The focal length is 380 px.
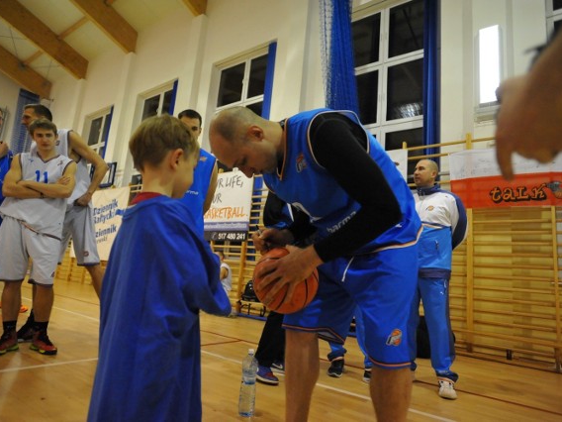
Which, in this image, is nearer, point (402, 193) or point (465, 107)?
point (402, 193)

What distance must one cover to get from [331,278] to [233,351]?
83.5 inches

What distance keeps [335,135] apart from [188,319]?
0.74m

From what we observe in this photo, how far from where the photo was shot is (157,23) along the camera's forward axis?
9.80 m

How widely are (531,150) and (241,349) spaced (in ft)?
11.0

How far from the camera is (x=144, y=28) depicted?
1013cm

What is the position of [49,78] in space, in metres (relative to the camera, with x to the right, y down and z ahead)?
(-8.18, -4.67, 13.11)

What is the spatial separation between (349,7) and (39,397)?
5.98m

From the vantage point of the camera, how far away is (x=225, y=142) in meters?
1.44

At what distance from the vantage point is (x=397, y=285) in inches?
53.4

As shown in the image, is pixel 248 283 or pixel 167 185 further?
pixel 248 283

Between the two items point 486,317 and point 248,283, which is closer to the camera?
point 486,317

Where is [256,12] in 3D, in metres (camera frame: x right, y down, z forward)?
(-0.50, -4.04, 7.67)

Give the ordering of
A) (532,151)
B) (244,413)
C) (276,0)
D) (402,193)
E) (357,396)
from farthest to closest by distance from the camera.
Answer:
(276,0)
(357,396)
(244,413)
(402,193)
(532,151)

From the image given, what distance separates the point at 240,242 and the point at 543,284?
15.2 ft

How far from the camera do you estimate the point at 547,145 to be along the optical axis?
1.41 ft

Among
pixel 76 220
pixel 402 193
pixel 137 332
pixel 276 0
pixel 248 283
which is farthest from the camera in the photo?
pixel 276 0

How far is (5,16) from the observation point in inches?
385

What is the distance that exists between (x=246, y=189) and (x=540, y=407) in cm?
481

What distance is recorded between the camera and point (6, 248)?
2.47 meters

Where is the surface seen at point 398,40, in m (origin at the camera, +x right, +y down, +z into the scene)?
(1.89, -2.75, 6.13)

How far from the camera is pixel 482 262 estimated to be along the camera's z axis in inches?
184

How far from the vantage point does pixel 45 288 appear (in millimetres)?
2557
